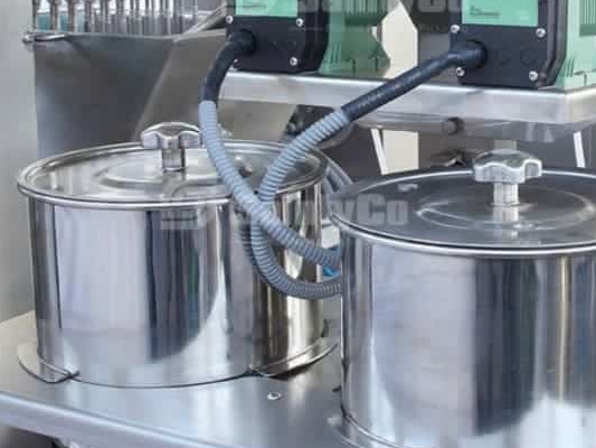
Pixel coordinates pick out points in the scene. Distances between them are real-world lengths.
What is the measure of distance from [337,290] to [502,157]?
207mm

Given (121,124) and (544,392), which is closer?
(544,392)

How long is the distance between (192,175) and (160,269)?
5.7 inches

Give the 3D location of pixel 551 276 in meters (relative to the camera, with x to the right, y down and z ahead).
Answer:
(0.19, 0.04, 0.89)

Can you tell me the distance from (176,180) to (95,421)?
253 mm

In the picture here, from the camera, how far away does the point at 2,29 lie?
1.50 m

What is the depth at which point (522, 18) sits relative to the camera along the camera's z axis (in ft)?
3.08

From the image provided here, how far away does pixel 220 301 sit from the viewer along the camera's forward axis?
1.11m

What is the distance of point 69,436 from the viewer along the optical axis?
1074 mm

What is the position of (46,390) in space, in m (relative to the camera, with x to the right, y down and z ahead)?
(-0.24, 0.16, 1.11)

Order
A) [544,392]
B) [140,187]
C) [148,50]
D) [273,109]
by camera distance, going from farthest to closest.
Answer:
[273,109] > [148,50] > [140,187] > [544,392]

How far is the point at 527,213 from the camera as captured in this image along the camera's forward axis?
1006mm

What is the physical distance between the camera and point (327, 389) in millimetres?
1114

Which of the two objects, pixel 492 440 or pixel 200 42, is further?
pixel 200 42

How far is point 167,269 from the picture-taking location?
1076mm

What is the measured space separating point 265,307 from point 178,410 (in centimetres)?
14

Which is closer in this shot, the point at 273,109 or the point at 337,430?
the point at 337,430

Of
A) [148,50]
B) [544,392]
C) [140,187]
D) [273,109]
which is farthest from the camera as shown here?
[273,109]

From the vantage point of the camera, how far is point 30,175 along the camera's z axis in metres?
1.19

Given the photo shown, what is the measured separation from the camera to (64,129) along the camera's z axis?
161 cm

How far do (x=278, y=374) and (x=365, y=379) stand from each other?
0.62ft

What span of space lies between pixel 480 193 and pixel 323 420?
25cm

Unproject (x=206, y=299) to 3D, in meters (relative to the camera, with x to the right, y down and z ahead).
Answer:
(-0.09, 0.07, 1.10)
